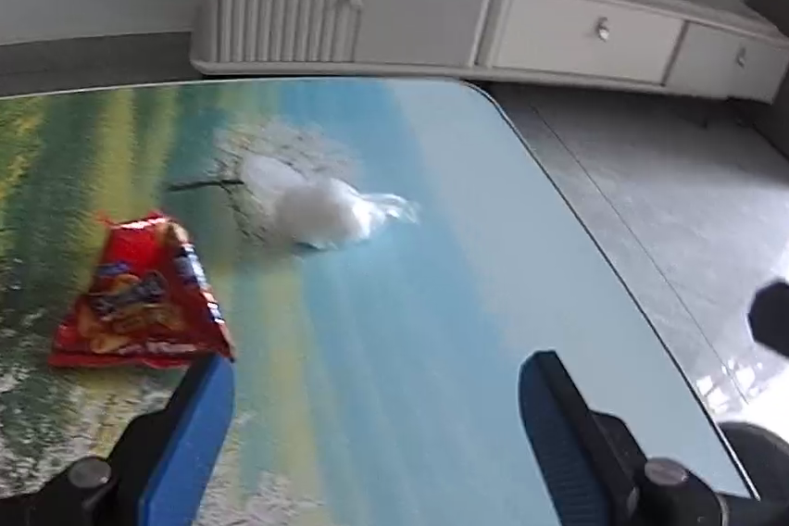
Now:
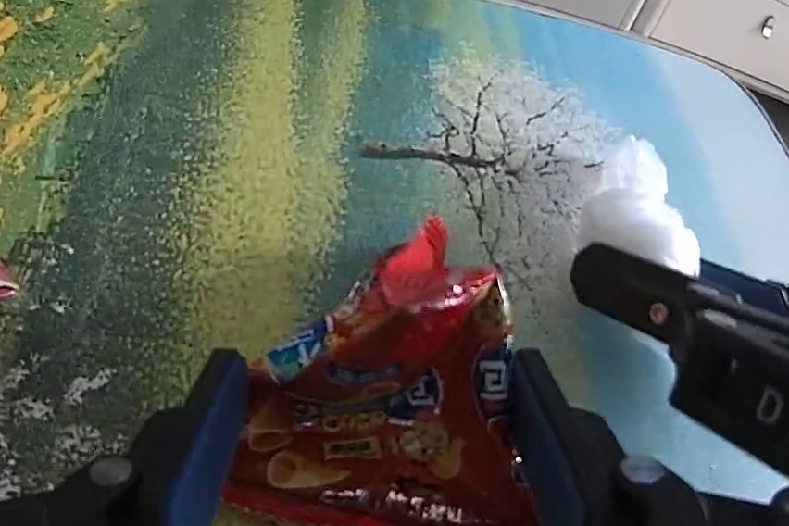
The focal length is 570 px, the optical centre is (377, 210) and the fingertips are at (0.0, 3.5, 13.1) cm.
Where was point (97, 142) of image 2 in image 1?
[26, 208]
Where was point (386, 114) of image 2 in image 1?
[184, 165]
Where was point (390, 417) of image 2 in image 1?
[144, 303]
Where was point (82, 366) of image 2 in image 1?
[30, 309]
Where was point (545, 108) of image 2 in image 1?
[290, 142]
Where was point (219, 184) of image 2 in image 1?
[94, 219]
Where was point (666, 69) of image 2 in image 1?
[405, 98]
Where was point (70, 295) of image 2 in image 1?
[21, 280]
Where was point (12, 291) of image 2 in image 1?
out of view
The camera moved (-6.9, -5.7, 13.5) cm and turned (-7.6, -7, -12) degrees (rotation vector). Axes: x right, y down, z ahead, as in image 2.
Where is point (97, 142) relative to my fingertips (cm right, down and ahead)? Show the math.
In image 1: (26, 208)
Lens distortion: too large to triangulate
Depth by eye ≈ 17.3 cm
Right of the camera ≈ -9.3 cm
Down from the camera ≈ -2.3 cm
From the fingertips = (right, down, depth) - fingertips = (-9.3, -2.3, 17.3) - (0.0, 3.5, 13.1) = (-9.3, -5.8, 4.2) cm
Between the fingers? no
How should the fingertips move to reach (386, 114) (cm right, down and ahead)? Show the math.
In image 1: (184, 165)
Lens distortion: too large to triangulate
Depth by eye ≈ 20.9 cm
Right of the camera = (x - centre x) * depth / focal length = (386 - 377) * 20.9 / 570 = 0.3 cm
Down from the camera = (y - centre y) * depth / focal length = (114 - 210) * 20.9 / 570 = -3.5 cm
From the fingertips = (right, down, depth) - fingertips = (0.3, -3.5, 20.9) - (0.0, 3.5, 13.1) = (0.3, -7.0, 7.8) cm
Between the fingers? no
